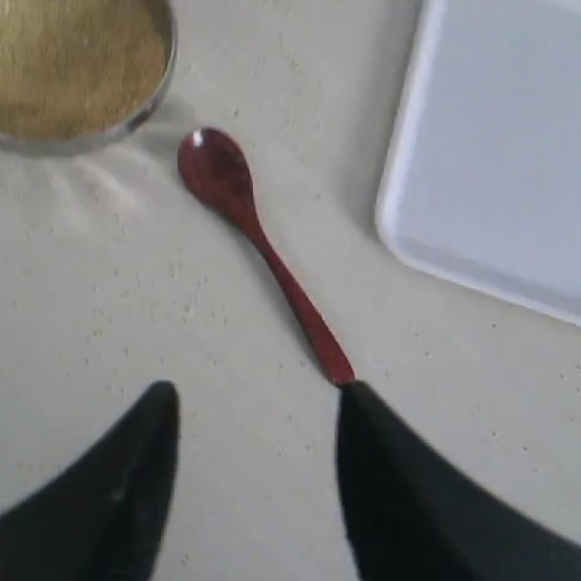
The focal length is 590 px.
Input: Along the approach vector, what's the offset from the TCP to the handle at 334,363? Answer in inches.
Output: Estimated 8.2 inches.
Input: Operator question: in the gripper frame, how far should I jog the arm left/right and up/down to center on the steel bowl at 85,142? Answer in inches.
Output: Move 3.4 inches left and 1.0 inches up.
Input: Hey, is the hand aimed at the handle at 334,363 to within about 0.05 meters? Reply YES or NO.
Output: NO.
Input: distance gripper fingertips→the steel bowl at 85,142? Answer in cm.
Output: About 21.9 centimeters.
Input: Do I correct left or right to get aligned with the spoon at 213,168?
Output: Left, no doubt.
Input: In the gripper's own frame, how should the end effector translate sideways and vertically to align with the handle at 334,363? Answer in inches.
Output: The gripper should go 1.8 inches right and 4.2 inches down.
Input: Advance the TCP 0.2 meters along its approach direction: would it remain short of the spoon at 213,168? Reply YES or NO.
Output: YES.
